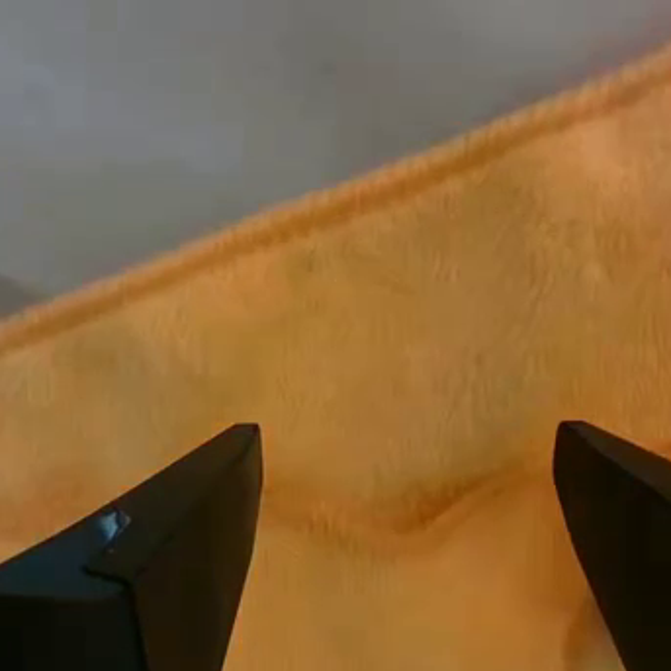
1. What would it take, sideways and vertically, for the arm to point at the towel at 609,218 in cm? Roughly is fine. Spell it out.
Three centimetres to the right; four centimetres up
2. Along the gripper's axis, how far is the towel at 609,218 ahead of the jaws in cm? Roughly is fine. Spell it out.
Two centimetres
